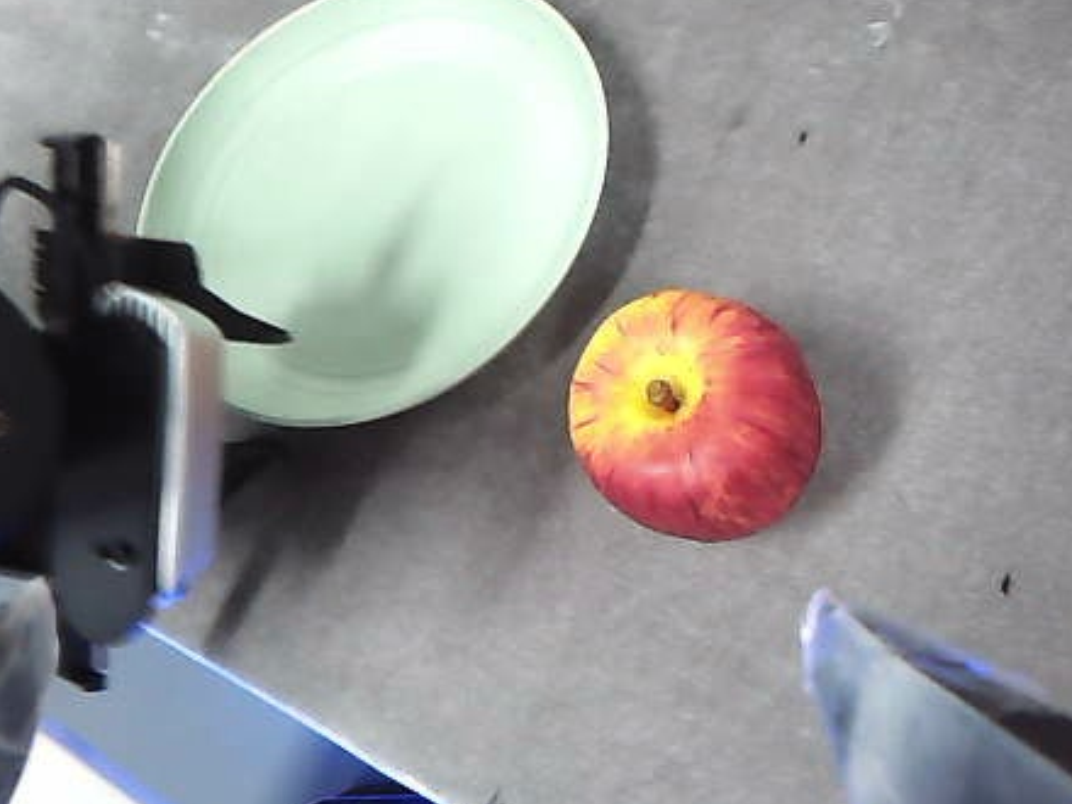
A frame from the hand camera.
<question>If you measured straight from the green plate at (378, 181) to the apple at (693, 391) with a ruler, what would you get?
Options: 7.8 in | 3.8 in</question>
<answer>7.8 in</answer>
<question>gripper aperture needed for the apple?
Options: 2.7 in | 1.4 in</question>
<answer>2.7 in</answer>
<question>i need the depth for the apple
Options: 6.5 in | 11.8 in</question>
<answer>11.8 in</answer>
